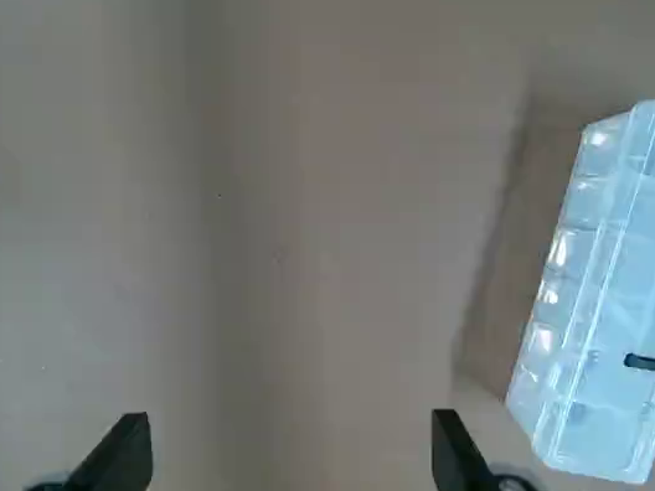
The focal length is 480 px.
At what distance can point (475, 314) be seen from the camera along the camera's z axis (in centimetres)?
56.6

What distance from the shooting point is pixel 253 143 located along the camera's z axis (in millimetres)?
536

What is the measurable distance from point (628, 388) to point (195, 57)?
1.902 ft

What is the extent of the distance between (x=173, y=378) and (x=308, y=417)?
0.556ft

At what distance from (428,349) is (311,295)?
15.3 centimetres

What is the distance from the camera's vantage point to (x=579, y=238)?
1.632 feet

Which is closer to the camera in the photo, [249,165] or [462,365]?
[249,165]

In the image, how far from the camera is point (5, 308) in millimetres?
560

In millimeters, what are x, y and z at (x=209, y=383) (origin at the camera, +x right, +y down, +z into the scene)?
(-143, 167, 575)

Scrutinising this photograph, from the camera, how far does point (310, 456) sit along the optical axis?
589 mm

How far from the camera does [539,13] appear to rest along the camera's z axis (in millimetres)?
519

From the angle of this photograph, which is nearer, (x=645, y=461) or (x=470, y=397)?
(x=645, y=461)

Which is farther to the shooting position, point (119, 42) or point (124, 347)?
point (124, 347)

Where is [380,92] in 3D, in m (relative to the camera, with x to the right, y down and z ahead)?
(0.058, -0.169, 0.530)

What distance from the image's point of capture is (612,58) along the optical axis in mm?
527

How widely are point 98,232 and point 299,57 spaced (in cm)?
30.2

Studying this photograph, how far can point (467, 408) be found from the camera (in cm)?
58.2

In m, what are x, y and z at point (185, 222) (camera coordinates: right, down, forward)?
(-0.163, -0.026, 0.548)

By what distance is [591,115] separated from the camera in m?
0.535

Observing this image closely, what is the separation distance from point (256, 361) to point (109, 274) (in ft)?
0.653

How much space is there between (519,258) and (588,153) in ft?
0.444
